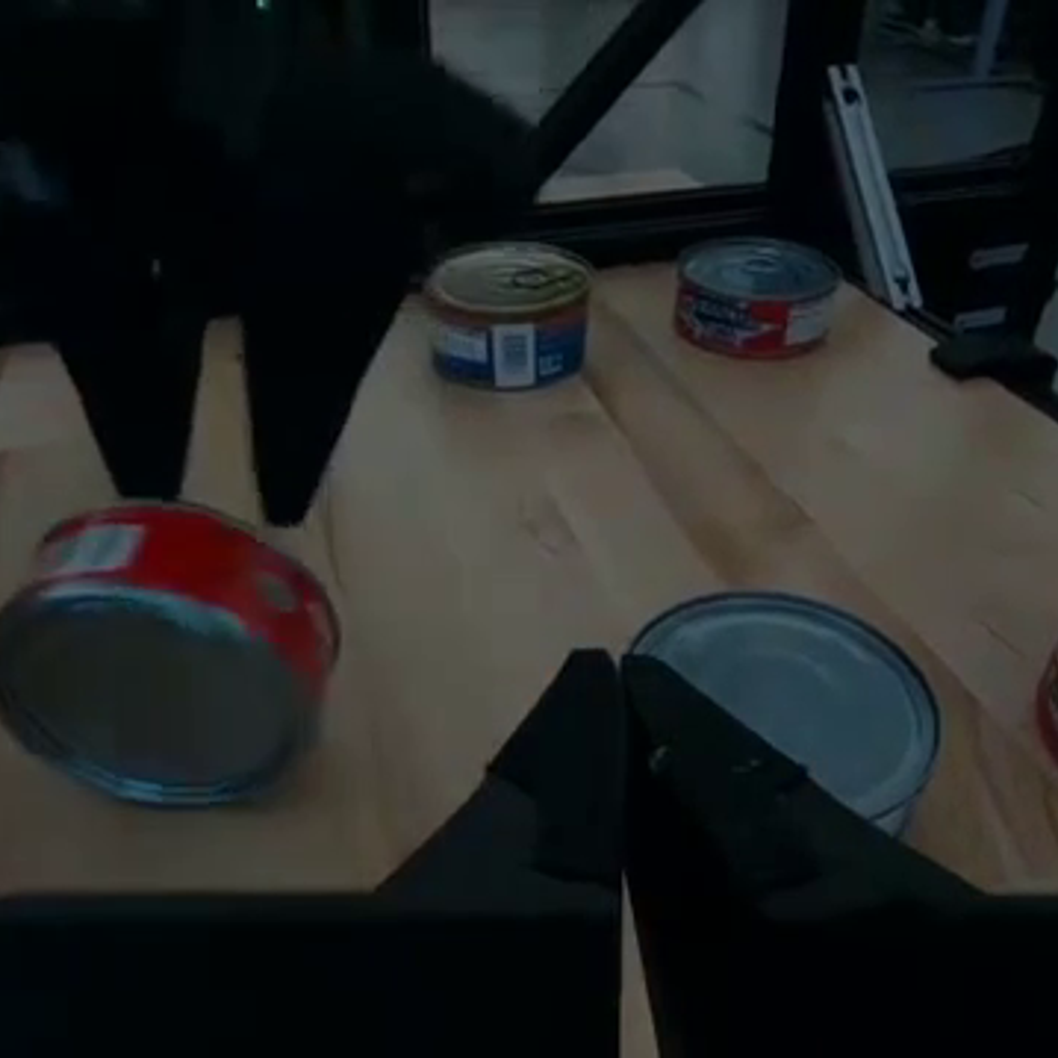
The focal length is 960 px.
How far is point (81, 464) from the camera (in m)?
0.410
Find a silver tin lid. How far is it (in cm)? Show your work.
Position in the image: (797, 667)
Opposite edges: (695, 598), (929, 768)
Size in the image = √((929 - 695)² + (768 - 598)²) = 289 px
Real size ≈ 7.9 cm
Depth = focal length × real size / size in the image = 960 × 7.9 / 289 = 26.2 cm
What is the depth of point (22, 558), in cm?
35.6
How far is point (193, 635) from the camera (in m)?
0.226
